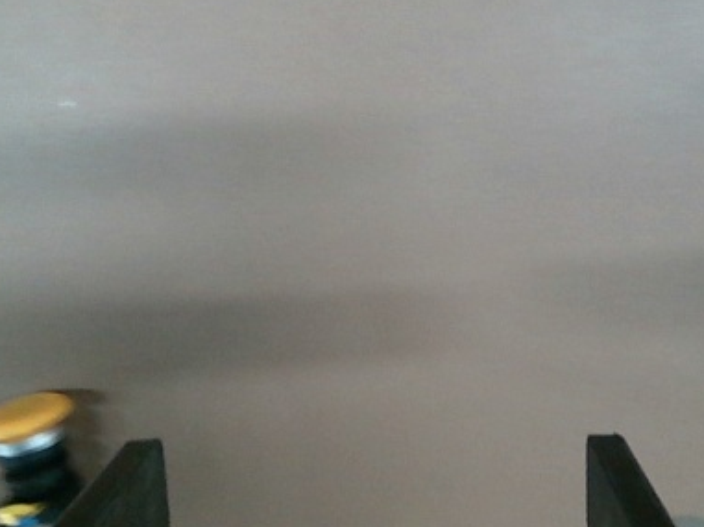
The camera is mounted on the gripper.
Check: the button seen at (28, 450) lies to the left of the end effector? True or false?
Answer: True.
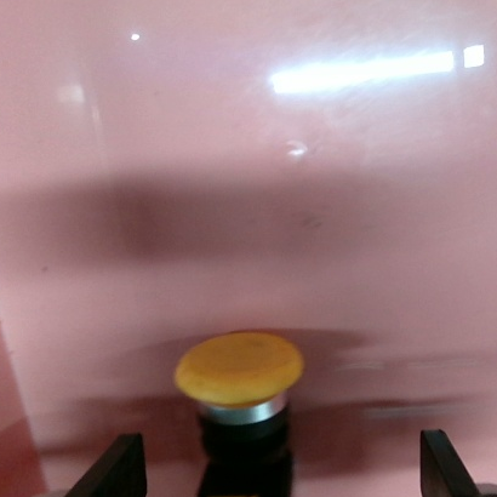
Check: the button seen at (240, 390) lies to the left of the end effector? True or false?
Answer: True.
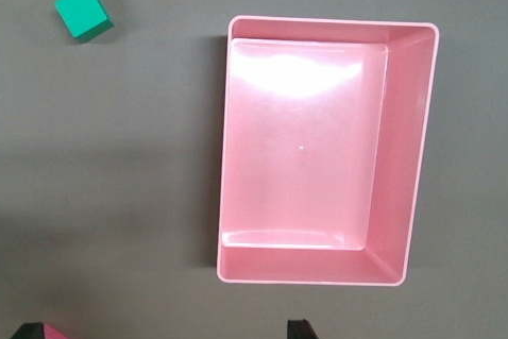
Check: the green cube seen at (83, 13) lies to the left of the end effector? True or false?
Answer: True.
